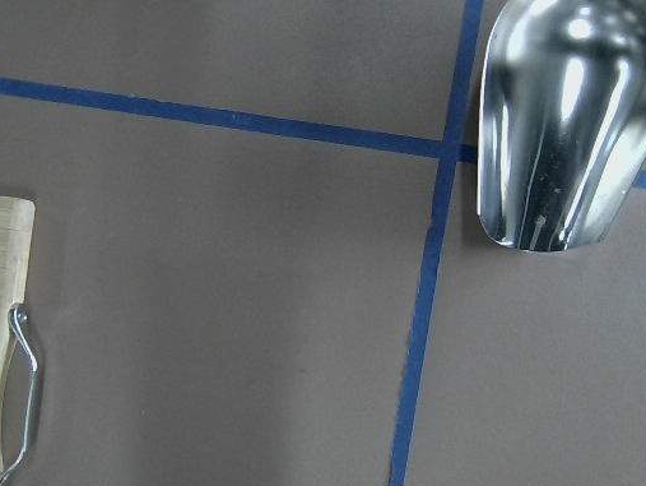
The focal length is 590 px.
From where the picture was taken, the surface at column 315, row 152 is about 34.4 centimetres away.
The depth of the surface at column 345, row 66 is 34.6 centimetres.
The surface at column 342, row 220 and the surface at column 43, row 461 sit about 22.8 centimetres from each other.
The direct distance between the surface at column 91, row 415 and the surface at column 315, row 152 works out to 20.4 centimetres.
As far as I can tell, the surface at column 43, row 461 is 34.0 centimetres from the camera.
